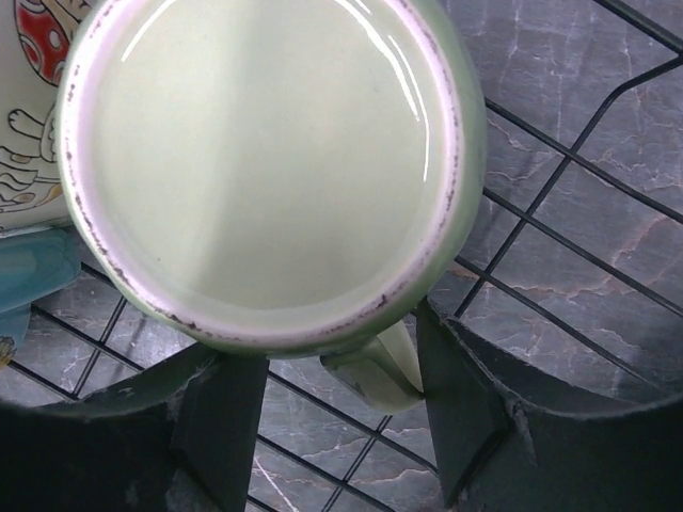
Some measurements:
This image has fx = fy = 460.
- From this vantage point, how far off is the pale green cup seen at 260,160?
- 89 millimeters.
- Estimate the distance between the camera and the point at 104,287.
- 196 millimeters.
- How do the point at 366,418 and the point at 605,457 compare, which is closer to the camera?
- The point at 605,457.
- depth of the point at 413,461
- 208 millimeters.
- Distance, the pale green cup seen at 260,160 to the point at 454,239?
- 40 millimeters.
- How far does the camera sit from the point at 454,239?
- 90 millimeters.
- Which is further off, the point at 81,430 or the point at 619,193?
- The point at 619,193.
